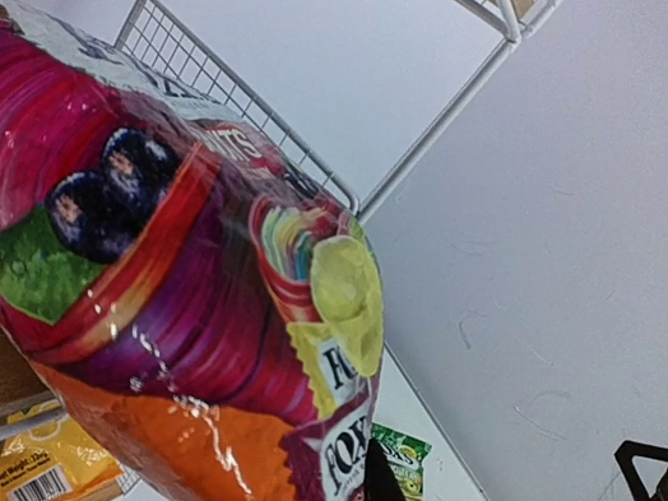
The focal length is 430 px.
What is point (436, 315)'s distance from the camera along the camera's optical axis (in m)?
0.694

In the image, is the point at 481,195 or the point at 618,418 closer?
the point at 618,418

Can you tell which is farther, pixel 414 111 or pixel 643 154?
pixel 414 111

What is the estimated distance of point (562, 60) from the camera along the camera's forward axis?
567 mm

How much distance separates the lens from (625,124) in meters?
0.508

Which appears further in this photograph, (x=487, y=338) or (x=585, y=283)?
(x=487, y=338)

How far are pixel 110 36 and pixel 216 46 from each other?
0.114m

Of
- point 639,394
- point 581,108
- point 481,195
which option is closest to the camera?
point 639,394

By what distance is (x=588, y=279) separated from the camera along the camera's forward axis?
21.34 inches

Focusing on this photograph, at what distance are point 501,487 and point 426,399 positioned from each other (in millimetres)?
198

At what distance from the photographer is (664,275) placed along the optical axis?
470mm

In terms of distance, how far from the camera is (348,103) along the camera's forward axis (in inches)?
22.94

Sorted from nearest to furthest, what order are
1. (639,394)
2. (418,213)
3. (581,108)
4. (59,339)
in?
(59,339)
(639,394)
(581,108)
(418,213)

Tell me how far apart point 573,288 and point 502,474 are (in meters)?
0.312

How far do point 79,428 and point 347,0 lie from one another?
1.628 feet

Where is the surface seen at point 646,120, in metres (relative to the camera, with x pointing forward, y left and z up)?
(0.486, -0.445, 0.180)

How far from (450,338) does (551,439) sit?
232 millimetres

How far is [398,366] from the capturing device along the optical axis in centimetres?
69.1

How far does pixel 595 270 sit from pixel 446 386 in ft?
0.981

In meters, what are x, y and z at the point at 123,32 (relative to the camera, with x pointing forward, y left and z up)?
(0.221, 0.129, 0.133)

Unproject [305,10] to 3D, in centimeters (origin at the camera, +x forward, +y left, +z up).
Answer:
(43.1, 3.1, 26.5)

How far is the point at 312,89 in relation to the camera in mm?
531

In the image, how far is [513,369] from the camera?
1.985ft
